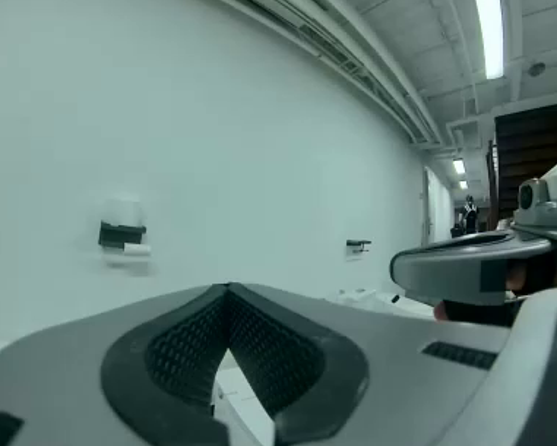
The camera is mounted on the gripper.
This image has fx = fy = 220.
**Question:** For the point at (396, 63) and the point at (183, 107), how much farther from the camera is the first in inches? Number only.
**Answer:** 26.6

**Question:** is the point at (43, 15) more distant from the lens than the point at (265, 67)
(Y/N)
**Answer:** N

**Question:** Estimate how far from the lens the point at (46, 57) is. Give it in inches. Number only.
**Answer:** 15.4

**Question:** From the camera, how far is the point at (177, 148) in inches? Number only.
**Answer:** 33.6

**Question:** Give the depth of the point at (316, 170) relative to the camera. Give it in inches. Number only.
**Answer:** 61.0

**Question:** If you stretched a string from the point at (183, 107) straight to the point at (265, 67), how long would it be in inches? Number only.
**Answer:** 26.7

